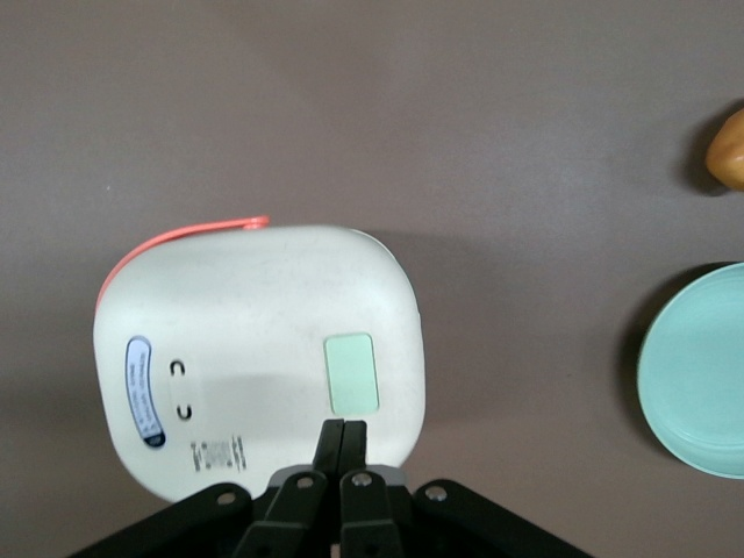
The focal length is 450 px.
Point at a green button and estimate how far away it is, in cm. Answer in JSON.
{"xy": [350, 374], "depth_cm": 23.9}
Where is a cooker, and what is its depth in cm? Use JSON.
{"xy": [256, 349], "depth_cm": 23.7}
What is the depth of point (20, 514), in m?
0.457
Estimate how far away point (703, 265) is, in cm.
40.5
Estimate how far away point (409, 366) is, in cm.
24.5
